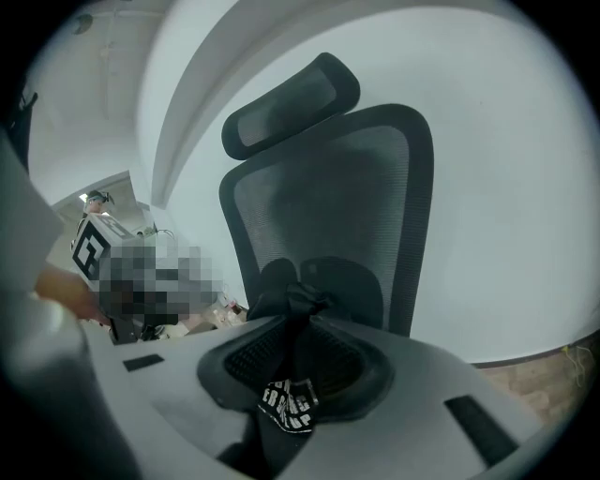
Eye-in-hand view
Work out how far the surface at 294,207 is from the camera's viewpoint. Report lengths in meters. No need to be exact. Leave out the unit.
0.32

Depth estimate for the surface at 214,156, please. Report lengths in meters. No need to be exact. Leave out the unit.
0.50

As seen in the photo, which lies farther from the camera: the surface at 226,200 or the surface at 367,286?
surface at 226,200

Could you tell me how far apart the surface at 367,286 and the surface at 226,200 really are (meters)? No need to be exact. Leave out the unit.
0.43

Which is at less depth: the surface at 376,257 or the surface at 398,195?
surface at 398,195

